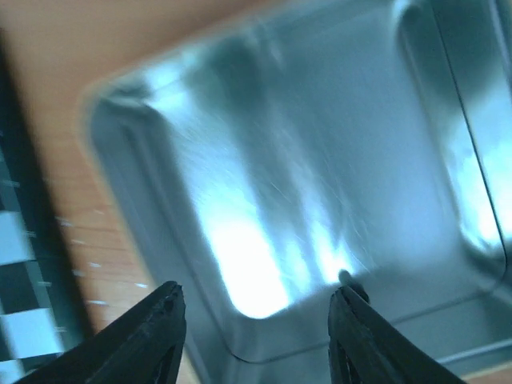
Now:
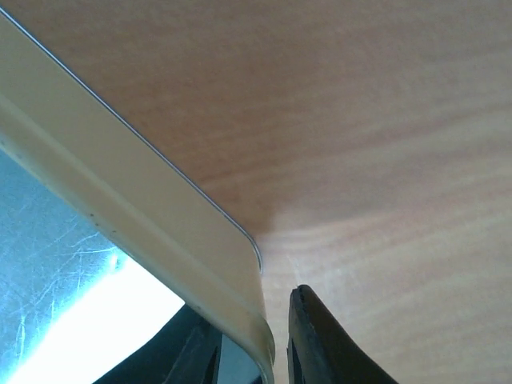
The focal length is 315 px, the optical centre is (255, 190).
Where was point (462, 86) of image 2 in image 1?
out of view
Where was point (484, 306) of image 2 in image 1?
out of view
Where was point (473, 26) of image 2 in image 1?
out of view
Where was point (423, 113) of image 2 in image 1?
out of view
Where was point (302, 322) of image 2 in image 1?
on the gripper
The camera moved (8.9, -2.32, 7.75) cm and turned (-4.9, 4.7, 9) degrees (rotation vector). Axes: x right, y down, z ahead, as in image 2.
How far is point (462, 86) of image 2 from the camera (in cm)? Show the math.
Match in image 1: out of view, so can't triangulate
Depth by eye ~ 10.7 cm
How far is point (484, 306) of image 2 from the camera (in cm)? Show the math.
Match in image 1: out of view, so can't triangulate
Depth by eye ~ 13.1 cm
